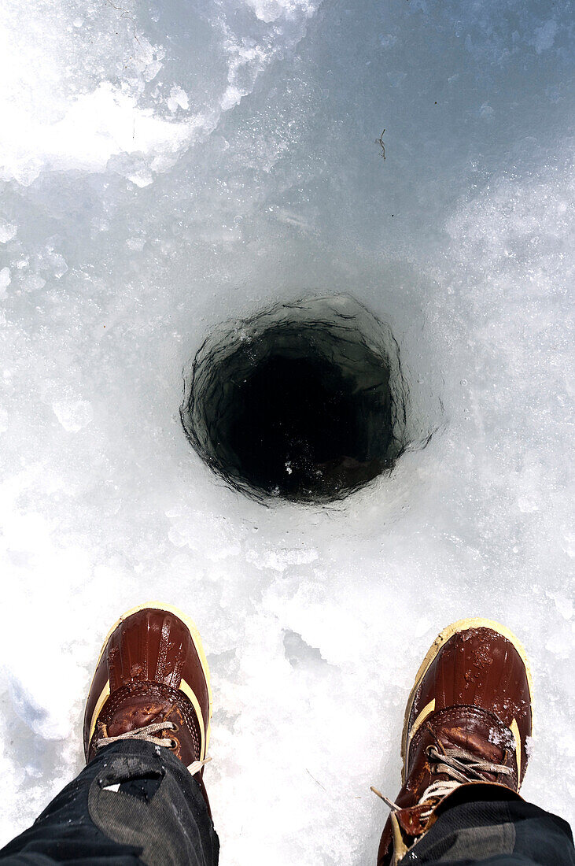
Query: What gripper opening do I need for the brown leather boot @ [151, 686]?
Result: Roughly 109 millimeters
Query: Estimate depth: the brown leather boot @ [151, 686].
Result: Roughly 649 millimeters
